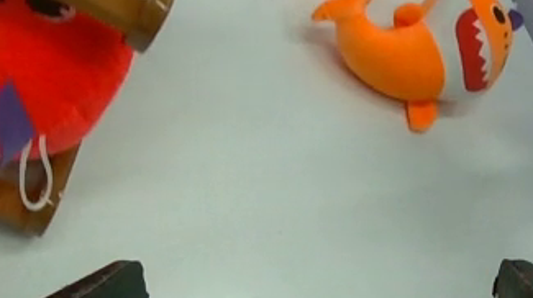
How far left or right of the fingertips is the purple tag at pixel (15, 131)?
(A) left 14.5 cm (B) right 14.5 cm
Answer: A
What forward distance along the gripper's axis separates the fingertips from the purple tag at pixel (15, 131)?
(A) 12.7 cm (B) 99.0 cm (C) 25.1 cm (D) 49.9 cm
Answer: A
